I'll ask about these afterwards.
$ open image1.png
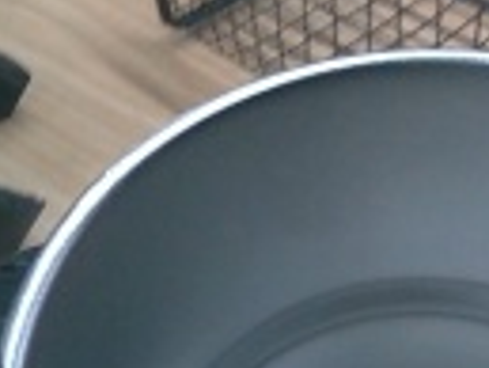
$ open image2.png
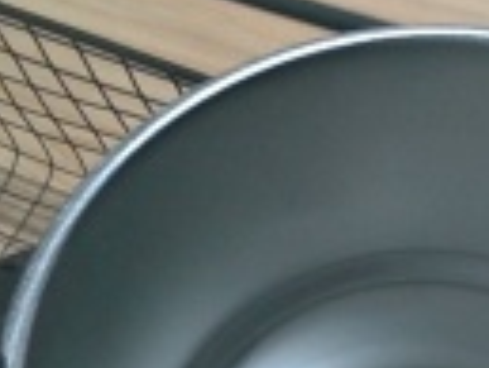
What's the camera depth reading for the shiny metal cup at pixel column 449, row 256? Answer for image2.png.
It's about 9.9 cm away.
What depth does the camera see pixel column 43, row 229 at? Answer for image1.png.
Somewhere near 28.5 cm.
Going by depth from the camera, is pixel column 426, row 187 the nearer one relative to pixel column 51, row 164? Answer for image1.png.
Yes.
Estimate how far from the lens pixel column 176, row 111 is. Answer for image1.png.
Its depth is about 32.1 cm.
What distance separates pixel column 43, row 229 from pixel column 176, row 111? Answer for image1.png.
Roughly 6.9 cm.
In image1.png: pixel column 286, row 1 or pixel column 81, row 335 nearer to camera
Going with pixel column 81, row 335.
